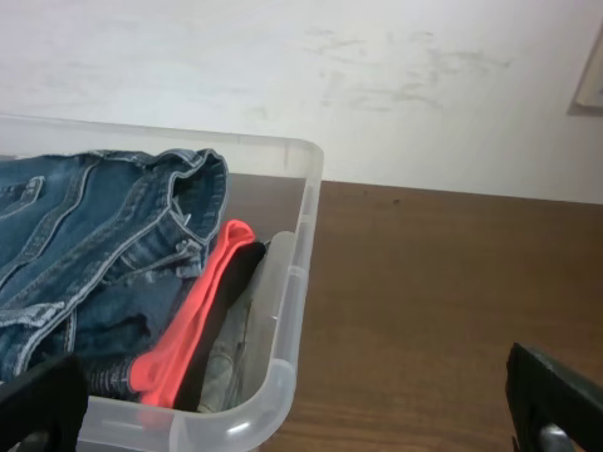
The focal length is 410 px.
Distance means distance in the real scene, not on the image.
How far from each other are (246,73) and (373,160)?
0.23m

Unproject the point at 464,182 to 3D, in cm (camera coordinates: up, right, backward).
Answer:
(6.6, 24.6, -63.2)

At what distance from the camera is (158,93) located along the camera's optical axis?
0.59 metres

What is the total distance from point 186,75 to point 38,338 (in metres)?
0.49

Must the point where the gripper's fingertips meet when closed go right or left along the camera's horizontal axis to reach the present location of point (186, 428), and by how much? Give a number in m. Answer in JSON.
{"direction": "left", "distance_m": 0.030}

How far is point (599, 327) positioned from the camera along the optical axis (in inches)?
15.30

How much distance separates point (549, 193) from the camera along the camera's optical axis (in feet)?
2.07

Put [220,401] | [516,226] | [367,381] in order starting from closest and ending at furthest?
[220,401]
[367,381]
[516,226]

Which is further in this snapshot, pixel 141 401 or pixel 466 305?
pixel 466 305

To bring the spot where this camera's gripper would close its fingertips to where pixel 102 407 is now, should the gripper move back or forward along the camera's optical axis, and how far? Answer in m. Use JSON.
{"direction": "forward", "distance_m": 0.030}

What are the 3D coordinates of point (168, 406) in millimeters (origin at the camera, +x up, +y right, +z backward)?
(-84, -62, -187)

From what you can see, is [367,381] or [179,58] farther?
[179,58]

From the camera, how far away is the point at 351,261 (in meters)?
0.45

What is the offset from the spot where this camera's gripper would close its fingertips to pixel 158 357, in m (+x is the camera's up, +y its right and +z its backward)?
(-0.029, -0.064, -0.098)

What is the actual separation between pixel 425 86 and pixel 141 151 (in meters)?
0.39

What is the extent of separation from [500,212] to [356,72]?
282 millimetres

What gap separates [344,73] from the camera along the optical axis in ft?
1.85

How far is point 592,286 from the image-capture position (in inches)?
17.51

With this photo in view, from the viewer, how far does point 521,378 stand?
8.5 centimetres

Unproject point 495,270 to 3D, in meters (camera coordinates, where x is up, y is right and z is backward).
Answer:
(-0.049, 0.212, -0.456)

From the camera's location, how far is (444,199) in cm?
60.9

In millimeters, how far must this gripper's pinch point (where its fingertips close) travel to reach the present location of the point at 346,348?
252

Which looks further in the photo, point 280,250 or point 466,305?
point 466,305

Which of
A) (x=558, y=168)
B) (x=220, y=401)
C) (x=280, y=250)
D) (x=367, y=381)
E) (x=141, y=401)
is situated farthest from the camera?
(x=558, y=168)

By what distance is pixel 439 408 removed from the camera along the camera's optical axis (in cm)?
29.4

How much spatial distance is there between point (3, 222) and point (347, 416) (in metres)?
0.26

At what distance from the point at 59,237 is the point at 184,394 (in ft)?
0.41
